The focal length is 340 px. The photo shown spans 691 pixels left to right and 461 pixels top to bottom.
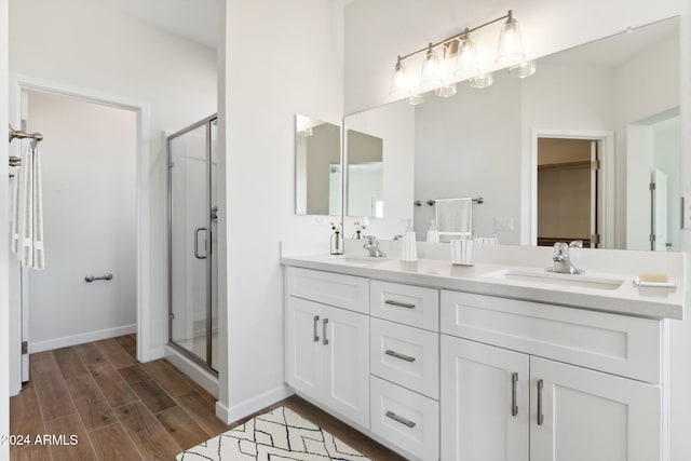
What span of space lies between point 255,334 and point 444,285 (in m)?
1.22

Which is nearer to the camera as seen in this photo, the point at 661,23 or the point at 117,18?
the point at 661,23

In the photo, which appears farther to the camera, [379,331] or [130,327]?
[130,327]

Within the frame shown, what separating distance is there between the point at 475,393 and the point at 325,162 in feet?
5.85

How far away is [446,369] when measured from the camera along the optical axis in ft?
4.45

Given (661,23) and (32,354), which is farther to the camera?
(32,354)

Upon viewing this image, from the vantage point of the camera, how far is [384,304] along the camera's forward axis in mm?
1598

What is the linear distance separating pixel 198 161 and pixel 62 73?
43.1 inches

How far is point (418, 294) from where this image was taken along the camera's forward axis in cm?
146

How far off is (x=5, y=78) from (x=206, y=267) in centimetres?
189

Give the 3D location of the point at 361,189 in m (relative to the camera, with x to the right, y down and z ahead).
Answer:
(0.12, -0.31, 2.56)

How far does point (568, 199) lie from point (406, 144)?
1013 mm

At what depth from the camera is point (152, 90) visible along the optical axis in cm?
289

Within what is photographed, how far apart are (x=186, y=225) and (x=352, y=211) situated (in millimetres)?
1370

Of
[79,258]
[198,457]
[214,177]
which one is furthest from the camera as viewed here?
[79,258]

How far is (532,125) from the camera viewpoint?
5.68 feet

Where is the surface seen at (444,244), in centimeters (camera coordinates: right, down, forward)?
(60, 8, 205)

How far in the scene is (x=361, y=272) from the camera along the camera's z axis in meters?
1.69

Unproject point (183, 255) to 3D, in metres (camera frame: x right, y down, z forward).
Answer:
(-1.35, 0.21, 2.82)

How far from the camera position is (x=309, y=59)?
2363 mm

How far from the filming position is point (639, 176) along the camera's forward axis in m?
1.45

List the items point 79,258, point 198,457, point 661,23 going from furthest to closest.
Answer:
point 79,258, point 198,457, point 661,23

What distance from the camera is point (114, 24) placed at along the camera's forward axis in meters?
2.71
